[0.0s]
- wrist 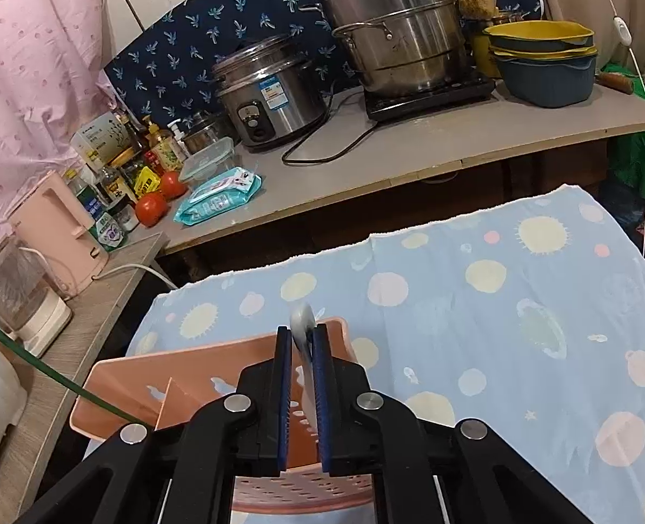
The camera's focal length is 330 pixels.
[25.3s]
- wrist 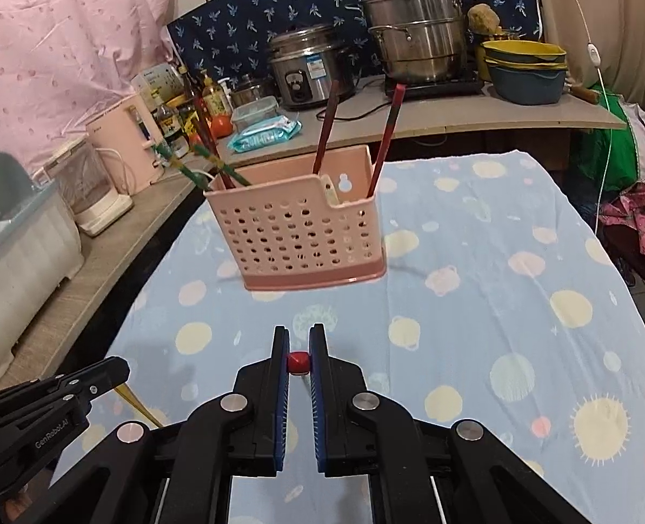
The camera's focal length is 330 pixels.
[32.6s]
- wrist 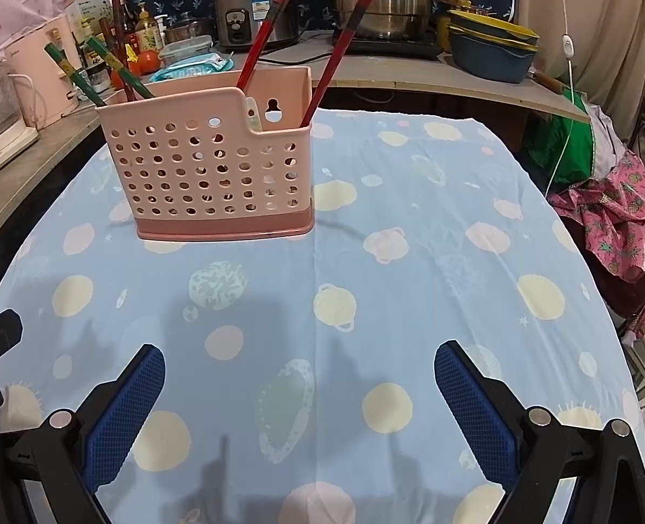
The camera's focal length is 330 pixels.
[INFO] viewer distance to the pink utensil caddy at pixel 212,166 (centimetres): 26.1
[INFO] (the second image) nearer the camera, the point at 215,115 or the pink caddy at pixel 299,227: pink caddy at pixel 299,227
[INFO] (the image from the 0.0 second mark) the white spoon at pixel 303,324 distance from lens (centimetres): 11.7
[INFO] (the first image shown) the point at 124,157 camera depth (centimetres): 93.1
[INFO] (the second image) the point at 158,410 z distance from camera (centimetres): 32.4
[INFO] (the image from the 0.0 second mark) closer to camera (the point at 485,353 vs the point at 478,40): point at 485,353
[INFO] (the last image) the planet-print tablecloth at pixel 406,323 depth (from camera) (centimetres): 25.1
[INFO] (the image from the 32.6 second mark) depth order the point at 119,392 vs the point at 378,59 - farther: point at 378,59
